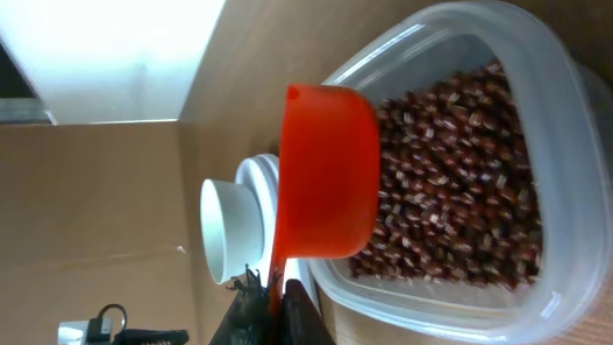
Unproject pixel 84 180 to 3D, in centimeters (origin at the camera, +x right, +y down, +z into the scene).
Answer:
(-65.3, 2.2, 106.3)

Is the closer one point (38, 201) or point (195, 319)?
point (38, 201)

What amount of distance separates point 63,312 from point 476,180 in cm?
118.4

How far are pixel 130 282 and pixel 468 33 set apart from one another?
118.5cm

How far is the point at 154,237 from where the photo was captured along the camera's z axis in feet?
3.738

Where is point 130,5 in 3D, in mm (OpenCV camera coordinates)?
(-295, -281, 602)

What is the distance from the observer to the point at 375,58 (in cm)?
17.0

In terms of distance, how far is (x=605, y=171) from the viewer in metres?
0.102

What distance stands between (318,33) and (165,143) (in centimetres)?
94.4

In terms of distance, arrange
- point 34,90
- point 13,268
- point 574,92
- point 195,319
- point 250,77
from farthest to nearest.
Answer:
point 195,319 → point 13,268 → point 34,90 → point 250,77 → point 574,92

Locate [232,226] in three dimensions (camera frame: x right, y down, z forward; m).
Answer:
(-0.077, 0.055, 0.384)

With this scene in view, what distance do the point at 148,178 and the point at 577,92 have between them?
1188mm

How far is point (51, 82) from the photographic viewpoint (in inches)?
31.64

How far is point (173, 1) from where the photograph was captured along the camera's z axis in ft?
2.017

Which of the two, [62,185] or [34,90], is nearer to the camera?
[34,90]

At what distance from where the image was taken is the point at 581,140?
10.0 cm

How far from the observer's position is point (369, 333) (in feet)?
1.046

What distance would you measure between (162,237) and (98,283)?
8.50 inches

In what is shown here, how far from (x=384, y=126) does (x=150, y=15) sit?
595 mm

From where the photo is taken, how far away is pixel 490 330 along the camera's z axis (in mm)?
124

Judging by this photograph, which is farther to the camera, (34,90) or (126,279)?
(126,279)

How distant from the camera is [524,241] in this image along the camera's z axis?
146mm

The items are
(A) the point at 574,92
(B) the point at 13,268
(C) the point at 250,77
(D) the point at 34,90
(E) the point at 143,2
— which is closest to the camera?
(A) the point at 574,92
